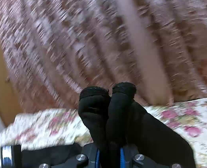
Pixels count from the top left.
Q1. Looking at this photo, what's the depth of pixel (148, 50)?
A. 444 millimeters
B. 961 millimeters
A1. A

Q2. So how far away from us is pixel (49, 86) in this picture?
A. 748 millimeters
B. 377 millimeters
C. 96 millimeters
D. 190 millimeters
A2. A

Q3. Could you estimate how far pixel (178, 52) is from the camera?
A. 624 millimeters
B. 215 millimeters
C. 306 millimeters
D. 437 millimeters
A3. D

